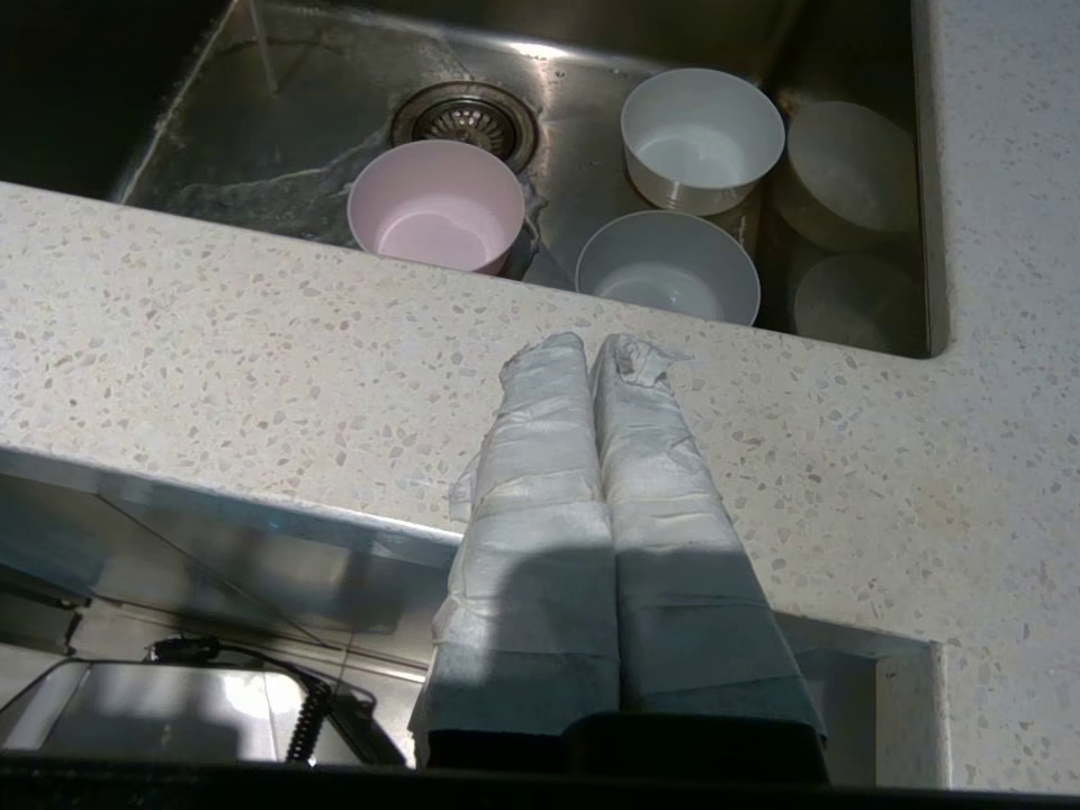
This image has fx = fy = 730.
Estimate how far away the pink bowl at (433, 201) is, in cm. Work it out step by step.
True span ≈ 13.1 cm
Opposite edges: (354, 186), (522, 218)
Span in pixels = √((522 - 354)² + (218 - 186)²) = 171 px
Depth = focal length × true span / span in pixels = 730 × 13.1 / 171 = 55.9 cm
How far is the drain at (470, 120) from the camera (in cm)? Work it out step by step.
True span ≈ 11.8 cm
Opposite edges: (401, 106), (536, 135)
Span in pixels = √((536 - 401)² + (135 - 106)²) = 138 px
Depth = focal length × true span / span in pixels = 730 × 11.8 / 138 = 62.4 cm
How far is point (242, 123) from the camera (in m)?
0.616
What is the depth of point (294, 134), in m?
0.612
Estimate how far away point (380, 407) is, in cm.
22.0
